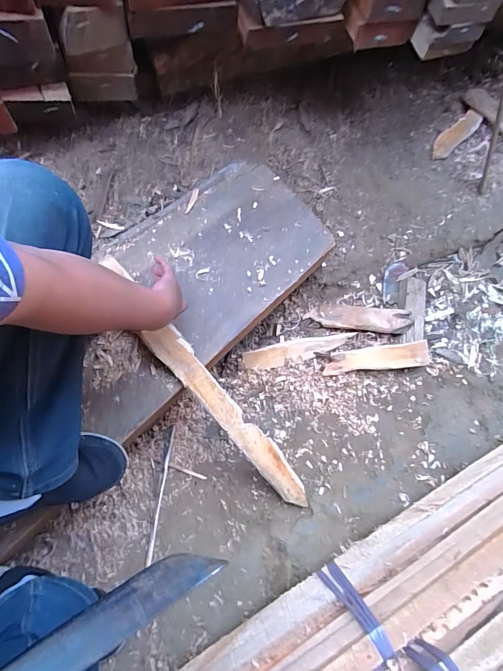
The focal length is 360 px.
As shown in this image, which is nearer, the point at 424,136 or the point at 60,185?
the point at 60,185

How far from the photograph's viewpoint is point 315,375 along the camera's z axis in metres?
0.861

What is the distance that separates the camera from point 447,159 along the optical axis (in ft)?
3.164

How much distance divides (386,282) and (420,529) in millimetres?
569

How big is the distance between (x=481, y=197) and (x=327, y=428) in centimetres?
74.0

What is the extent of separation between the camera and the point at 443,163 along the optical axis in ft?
3.148

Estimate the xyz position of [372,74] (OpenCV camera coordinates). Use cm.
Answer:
(32.8, -70.4, 96.2)

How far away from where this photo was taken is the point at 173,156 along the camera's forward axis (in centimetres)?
83.5

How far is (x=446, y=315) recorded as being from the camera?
93.6cm

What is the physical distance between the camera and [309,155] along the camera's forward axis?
2.994ft

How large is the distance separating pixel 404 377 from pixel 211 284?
1.752ft

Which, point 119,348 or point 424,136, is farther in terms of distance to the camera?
point 424,136

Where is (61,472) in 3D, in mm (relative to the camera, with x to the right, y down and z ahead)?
(-259, 186, 487)

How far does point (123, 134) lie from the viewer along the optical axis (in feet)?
2.703

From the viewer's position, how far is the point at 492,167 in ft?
3.208

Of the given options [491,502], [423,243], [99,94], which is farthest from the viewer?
[423,243]

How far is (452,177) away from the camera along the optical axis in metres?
0.959

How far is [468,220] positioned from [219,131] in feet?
2.220

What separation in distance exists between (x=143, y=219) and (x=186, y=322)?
0.291 metres

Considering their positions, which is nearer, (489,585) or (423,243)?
(489,585)

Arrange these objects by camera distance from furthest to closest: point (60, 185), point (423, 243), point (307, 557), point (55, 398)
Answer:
1. point (423, 243)
2. point (307, 557)
3. point (55, 398)
4. point (60, 185)

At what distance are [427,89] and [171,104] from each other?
711 millimetres

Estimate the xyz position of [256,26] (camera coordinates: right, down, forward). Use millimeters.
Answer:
(10, -552, 637)
